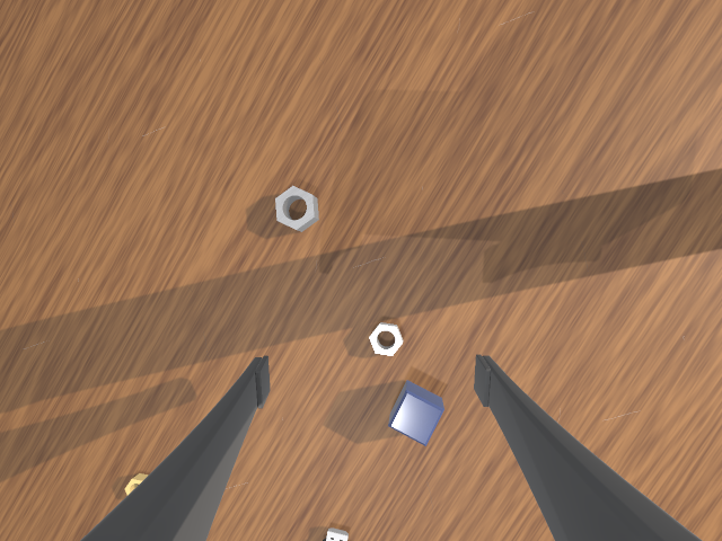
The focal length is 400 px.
dist pixel (538, 216) to the nut at (384, 348)? A rough figure will do. Say it as you would aloud.
Answer: One hundred thirty-one millimetres
Say the depth of the nut at (384, 348). A rough figure will do. Say it as you would aloud.
Answer: Two hundred sixty-two millimetres
Farther one, the block at (416, 413) or pixel (140, 70)?
Answer: Pixel (140, 70)
Pixel (115, 312) and pixel (538, 216): which is further from the camera?
Answer: Pixel (115, 312)
Verify: pixel (634, 173) has smaller depth from the camera than pixel (135, 419). (yes/no)
Answer: Yes
Checking: how far is pixel (107, 234) from my camera right now? A rough figure will do. Say it as you would aloud.
Answer: Two hundred ninety-nine millimetres
Tell me how far into the scene pixel (381, 313) sits, measured from the camera. A rough figure will do. Say it as you would aloud.
Answer: Two hundred seventy-two millimetres
